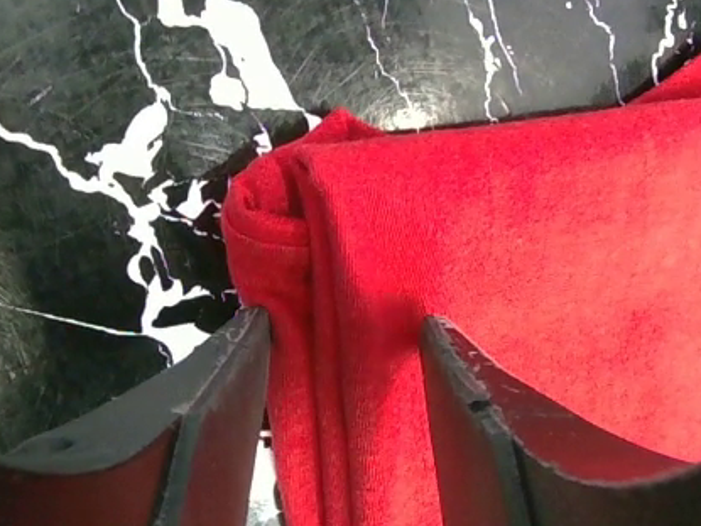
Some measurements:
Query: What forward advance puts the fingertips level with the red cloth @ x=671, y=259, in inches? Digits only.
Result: 1.3
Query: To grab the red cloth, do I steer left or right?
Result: right
